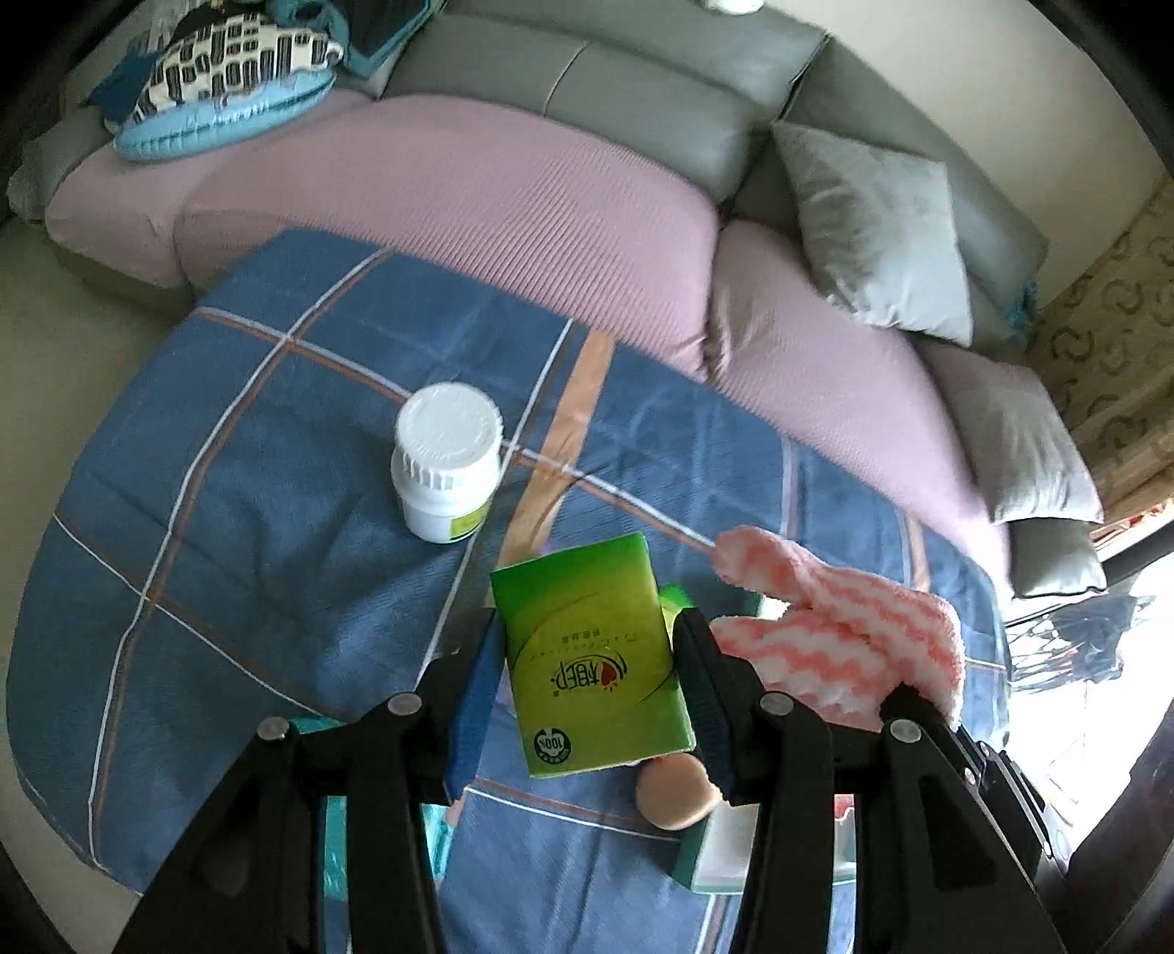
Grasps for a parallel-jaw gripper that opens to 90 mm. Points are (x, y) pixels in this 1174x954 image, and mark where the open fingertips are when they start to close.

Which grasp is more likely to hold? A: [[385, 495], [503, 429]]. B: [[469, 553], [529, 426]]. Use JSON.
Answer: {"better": "A", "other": "slips"}

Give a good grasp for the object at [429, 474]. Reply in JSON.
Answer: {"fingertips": [[373, 454], [517, 469]]}

